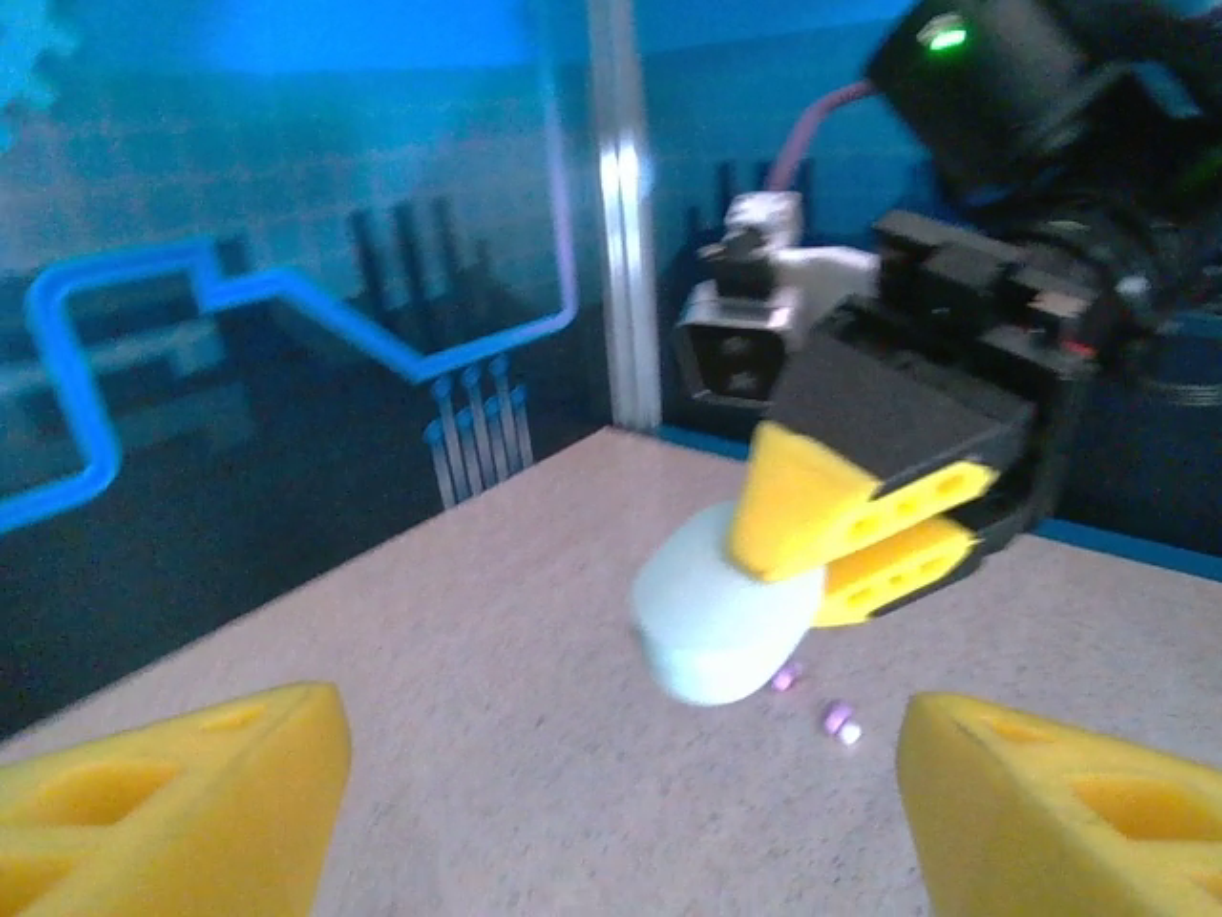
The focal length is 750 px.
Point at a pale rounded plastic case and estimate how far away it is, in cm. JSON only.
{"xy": [711, 627], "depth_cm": 17.4}
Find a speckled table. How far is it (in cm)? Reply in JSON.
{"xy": [478, 631], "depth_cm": 56.7}
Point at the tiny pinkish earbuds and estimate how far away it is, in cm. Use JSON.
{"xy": [841, 723], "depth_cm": 43.8}
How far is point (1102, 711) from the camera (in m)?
0.440
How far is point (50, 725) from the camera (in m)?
0.512
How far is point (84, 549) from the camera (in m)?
0.514
